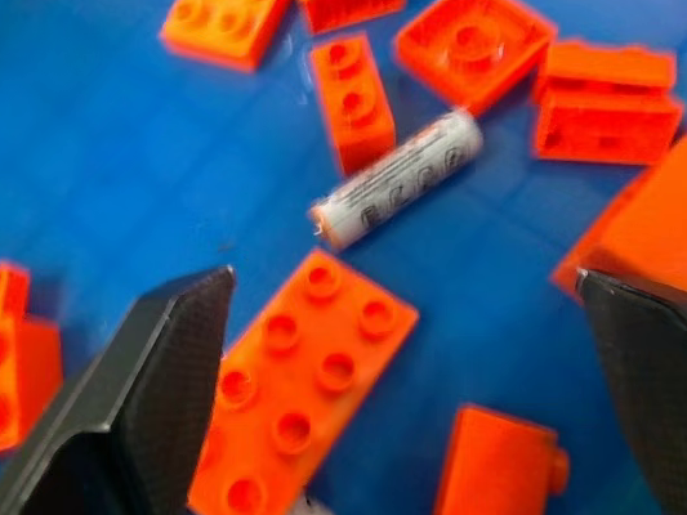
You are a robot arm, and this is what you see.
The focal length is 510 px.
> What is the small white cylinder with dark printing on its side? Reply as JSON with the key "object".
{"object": "battery"}
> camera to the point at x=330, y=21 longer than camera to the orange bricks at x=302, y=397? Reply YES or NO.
YES
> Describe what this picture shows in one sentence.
Several orange toy building bricks and a small white battery lie on a blue surface, with two dark gripper fingers reaching into view.
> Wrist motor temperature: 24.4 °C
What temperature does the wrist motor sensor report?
The wrist motor sensor reports 24.4 °C.
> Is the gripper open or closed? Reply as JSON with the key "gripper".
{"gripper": "open"}
